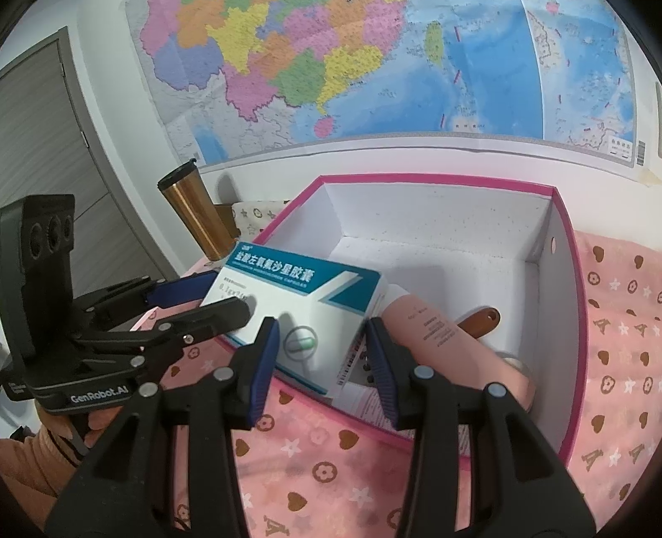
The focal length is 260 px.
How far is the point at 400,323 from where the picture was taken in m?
0.204

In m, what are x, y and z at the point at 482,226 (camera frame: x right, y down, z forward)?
(0.171, -0.046, 0.252)

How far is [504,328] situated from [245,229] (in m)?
0.482

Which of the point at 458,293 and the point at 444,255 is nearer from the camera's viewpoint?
the point at 458,293

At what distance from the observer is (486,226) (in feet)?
0.814

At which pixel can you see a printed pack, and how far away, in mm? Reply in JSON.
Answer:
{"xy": [369, 399], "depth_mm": 172}

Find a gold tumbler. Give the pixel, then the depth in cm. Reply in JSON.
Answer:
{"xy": [197, 219], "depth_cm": 41.8}

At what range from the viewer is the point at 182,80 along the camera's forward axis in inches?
13.94

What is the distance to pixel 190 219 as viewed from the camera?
16.28 inches

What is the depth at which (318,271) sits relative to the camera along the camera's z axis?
13.9 cm

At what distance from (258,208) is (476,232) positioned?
37.7 centimetres

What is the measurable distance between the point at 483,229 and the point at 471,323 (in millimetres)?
112

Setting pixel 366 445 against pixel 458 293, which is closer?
pixel 366 445

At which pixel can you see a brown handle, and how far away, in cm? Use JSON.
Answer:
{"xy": [481, 321], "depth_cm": 20.6}

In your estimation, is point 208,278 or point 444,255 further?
point 444,255

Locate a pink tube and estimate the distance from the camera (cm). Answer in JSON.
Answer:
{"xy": [440, 337], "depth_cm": 18.0}

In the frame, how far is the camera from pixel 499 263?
0.850 feet

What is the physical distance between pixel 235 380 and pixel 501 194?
269 millimetres

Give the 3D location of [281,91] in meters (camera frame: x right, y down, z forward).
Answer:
(-0.067, -0.248, 0.293)

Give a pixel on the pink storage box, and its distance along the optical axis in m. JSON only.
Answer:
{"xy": [435, 180], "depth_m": 0.246}

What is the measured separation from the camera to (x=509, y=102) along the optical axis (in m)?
0.166

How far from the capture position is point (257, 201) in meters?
0.475
